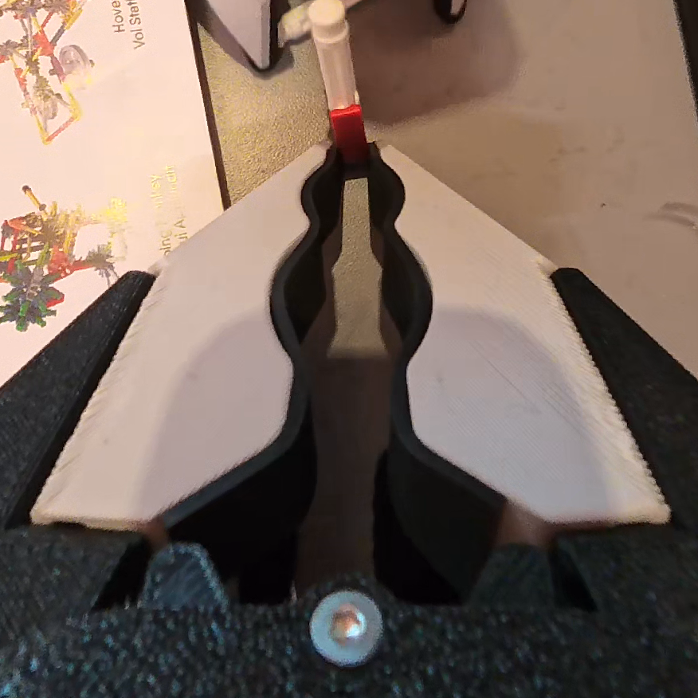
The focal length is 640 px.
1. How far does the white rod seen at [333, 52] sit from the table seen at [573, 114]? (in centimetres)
approx. 7.6cm
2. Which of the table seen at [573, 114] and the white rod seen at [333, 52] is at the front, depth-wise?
the white rod
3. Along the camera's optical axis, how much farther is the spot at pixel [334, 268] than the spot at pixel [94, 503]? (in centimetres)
approx. 8.4cm
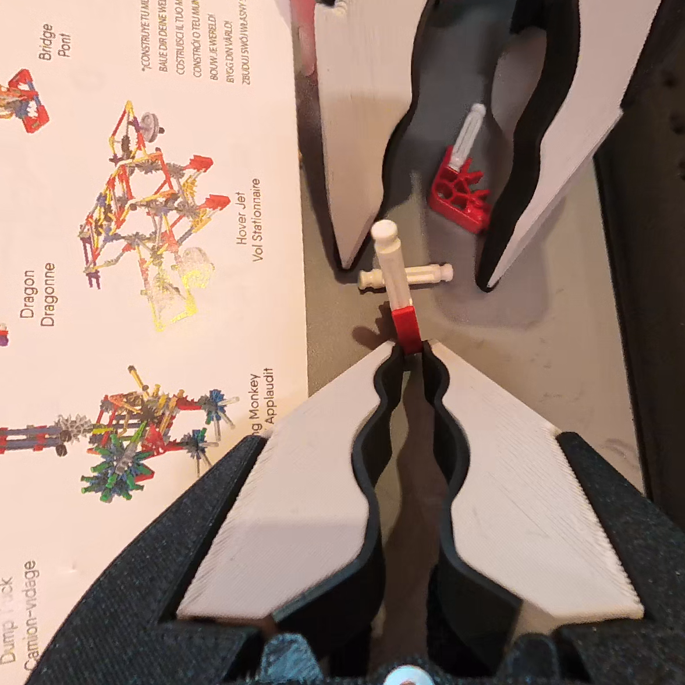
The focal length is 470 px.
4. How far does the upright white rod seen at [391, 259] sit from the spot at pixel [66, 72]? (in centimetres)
approx. 10.2cm
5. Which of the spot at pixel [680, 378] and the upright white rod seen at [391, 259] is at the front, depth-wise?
the upright white rod seen at [391, 259]
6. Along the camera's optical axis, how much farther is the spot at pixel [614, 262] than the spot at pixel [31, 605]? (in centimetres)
approx. 7.5cm
